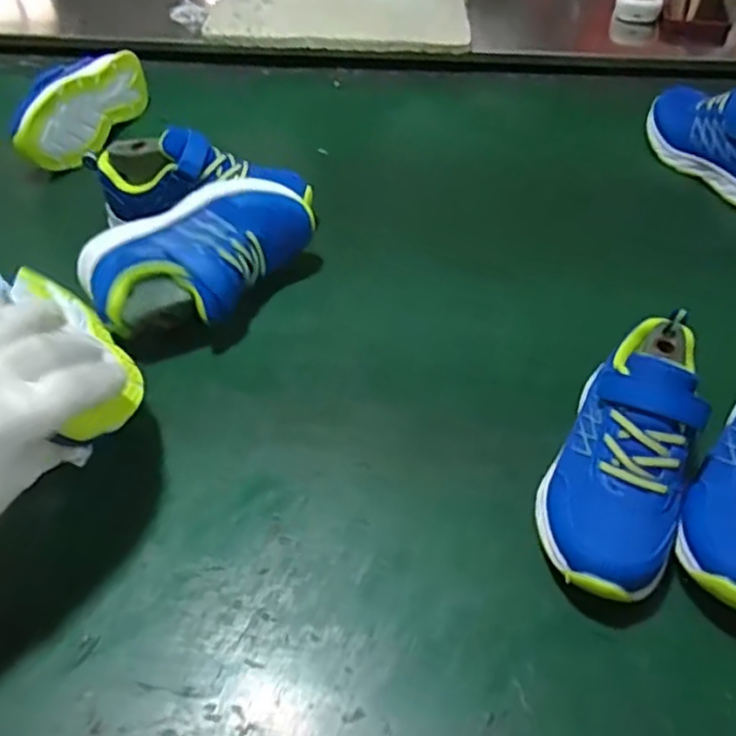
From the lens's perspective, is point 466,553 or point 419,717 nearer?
point 419,717

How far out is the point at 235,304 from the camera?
52.2 centimetres

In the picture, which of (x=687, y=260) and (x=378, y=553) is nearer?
(x=378, y=553)

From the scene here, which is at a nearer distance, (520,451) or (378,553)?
(378,553)

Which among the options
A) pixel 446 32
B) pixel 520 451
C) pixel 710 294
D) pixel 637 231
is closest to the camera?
pixel 520 451

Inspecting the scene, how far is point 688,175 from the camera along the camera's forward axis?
65.6cm

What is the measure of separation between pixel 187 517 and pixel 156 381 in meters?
0.12

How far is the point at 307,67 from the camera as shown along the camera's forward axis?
0.81 m

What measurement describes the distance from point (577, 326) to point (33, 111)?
1.689ft

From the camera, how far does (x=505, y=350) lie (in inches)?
20.23

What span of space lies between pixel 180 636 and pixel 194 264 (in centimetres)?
24.8

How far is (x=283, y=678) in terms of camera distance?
353mm

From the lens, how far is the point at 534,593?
381mm

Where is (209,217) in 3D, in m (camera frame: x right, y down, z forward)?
(-0.117, -0.111, 0.507)

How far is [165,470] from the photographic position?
1.435ft

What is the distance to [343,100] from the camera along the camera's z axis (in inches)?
31.90

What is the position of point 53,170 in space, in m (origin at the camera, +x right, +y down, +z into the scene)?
(-0.301, -0.189, 0.657)

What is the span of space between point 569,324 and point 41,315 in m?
0.37

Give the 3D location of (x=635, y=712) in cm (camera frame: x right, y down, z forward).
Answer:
(13.3, 17.1, 34.2)

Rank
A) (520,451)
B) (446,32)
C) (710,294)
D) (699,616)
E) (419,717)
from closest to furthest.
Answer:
(419,717) → (699,616) → (520,451) → (710,294) → (446,32)

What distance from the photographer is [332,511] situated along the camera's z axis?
0.42 meters

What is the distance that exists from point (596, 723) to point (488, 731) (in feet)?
0.18

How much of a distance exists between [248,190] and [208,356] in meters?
0.13
